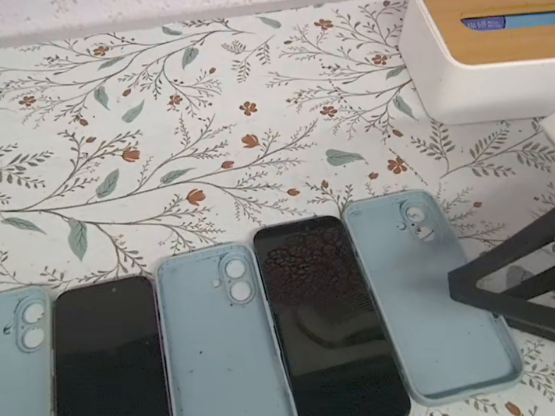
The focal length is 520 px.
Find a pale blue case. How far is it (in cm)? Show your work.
Position in the image: (455, 347)
Edge pixels: (394, 193), (472, 394)
Apparent size = sqrt((472 - 394)^2 + (394 - 193)^2) = 216 px
Actual size: about 14.9 cm
Distance from the camera = focal length * actual size / apparent size = 520 * 14.9 / 216 = 35.9 cm
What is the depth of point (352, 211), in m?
0.411
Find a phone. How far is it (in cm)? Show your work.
Position in the image: (326, 319)
Edge pixels: (278, 339), (377, 312)
Apparent size = sqrt((377 - 278)^2 + (339 - 312)^2) = 103 px
Actual size: about 7.0 cm
Distance from the camera = focal length * actual size / apparent size = 520 * 7.0 / 103 = 35.3 cm
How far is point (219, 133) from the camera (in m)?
0.465
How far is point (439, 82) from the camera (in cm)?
44.4
